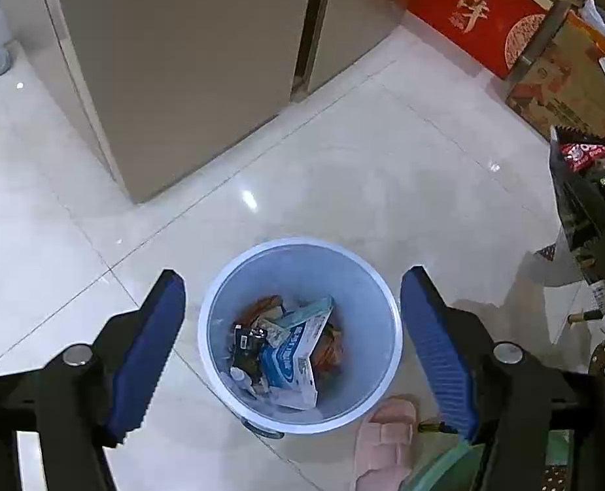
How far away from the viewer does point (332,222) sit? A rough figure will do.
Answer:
about 82 centimetres
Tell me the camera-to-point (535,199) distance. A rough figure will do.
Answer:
about 94 centimetres
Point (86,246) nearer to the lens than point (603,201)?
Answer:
no
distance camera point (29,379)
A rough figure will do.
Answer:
about 7 centimetres
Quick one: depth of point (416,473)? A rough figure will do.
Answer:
about 61 centimetres
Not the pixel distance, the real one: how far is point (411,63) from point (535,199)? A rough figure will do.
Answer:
about 52 centimetres
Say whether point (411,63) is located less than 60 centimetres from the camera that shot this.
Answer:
no
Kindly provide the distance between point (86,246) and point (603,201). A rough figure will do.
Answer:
about 80 centimetres
